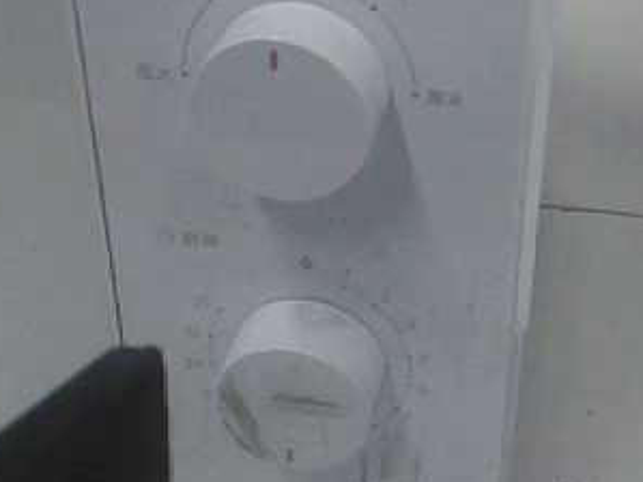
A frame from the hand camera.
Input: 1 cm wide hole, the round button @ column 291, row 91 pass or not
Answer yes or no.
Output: no
